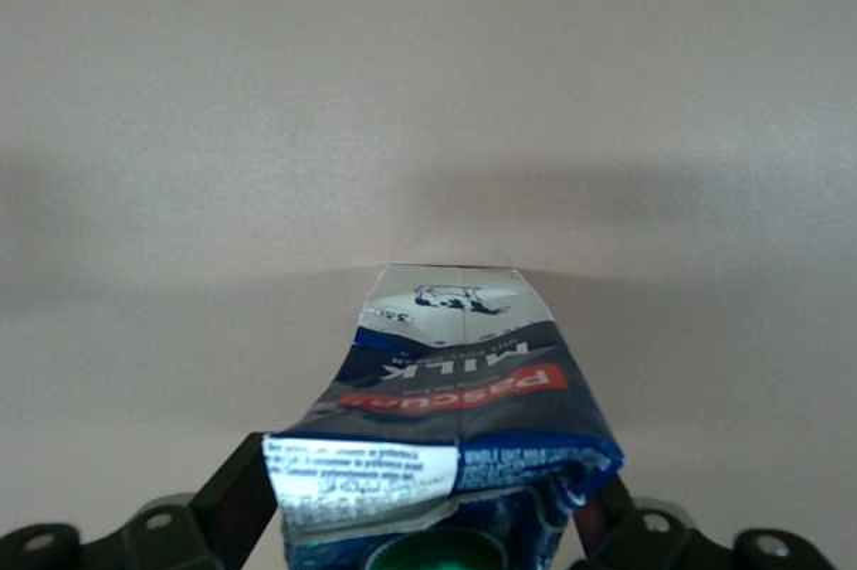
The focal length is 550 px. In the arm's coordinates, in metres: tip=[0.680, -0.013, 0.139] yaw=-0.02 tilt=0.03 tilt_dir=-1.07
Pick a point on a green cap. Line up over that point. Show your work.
Green cap: at (440, 565)
Going straight down, the gripper lands at: (436, 356)
Gap right in the image: about 0.007 m
Gap up in the image: about 0.011 m (as if seen from straight overhead; perspective puts the point's pixel below the landing spot)
Image right, in the arm's axes = (cos(yaw), sin(yaw)) = (cos(-0.02), sin(-0.02)) = (1.000, -0.020)
Image up, in the arm's axes = (-sin(yaw), cos(yaw)) = (0.020, 1.000)
Move = gap right * image right + gap up * image up = 0.007 * (1.000, -0.020) + 0.011 * (0.020, 1.000) = (0.007, 0.011) m
New position = tip + move = (0.680, -0.013) + (0.007, 0.011) = (0.687, -0.002) m
Distance to move = sqrt(0.007^2 + 0.011^2) = 0.013 m
Already lined up (within 0.02 m)? 0.013 < 0.02, so yes
